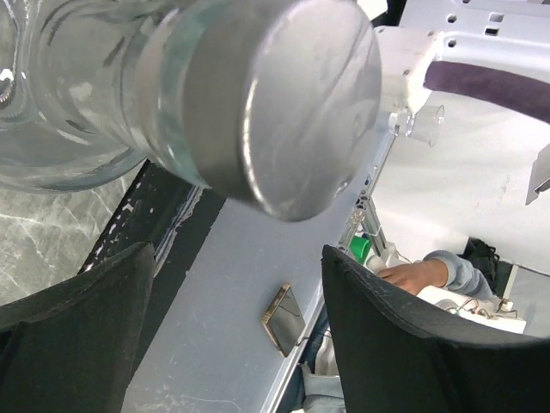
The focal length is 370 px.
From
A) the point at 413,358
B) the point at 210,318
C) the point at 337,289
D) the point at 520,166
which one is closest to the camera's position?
the point at 413,358

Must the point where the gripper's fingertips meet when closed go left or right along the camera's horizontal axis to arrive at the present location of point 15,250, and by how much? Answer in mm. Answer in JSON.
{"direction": "left", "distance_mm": 166}

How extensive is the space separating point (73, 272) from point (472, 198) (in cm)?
175.1

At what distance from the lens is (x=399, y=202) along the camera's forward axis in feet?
6.86

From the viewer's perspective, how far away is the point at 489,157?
1378 mm

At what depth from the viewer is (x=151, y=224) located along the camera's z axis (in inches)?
13.49

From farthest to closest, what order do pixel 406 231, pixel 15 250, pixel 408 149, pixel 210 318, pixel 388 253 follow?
pixel 406 231 > pixel 408 149 > pixel 388 253 > pixel 210 318 > pixel 15 250

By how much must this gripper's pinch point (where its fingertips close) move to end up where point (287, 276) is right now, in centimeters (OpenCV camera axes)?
(3.5, 9.7, 46.4)

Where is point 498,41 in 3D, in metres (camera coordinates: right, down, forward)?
(0.180, -0.133, 0.308)

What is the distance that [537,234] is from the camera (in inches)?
67.40

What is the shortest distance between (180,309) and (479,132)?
1.22m

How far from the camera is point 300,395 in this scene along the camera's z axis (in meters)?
0.75

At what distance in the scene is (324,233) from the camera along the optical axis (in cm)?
69.5

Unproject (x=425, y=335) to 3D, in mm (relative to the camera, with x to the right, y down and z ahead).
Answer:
(26, 23, 66)

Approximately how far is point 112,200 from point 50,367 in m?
0.25

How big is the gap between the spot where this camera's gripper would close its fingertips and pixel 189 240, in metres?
0.25

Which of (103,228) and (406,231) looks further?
(406,231)

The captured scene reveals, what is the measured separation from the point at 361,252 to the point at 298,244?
304 mm

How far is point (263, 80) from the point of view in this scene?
0.08 metres

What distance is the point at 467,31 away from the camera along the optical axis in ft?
1.02

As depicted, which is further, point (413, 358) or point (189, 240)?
point (189, 240)

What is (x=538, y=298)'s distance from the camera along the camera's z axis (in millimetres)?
2056

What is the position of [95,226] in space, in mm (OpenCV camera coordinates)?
(-147, 17, 295)

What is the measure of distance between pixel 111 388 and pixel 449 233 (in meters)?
2.31

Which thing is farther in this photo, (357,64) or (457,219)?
(457,219)

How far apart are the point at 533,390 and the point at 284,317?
58.9cm

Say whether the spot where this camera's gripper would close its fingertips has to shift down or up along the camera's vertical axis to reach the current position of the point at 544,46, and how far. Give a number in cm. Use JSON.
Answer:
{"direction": "up", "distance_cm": 14.3}
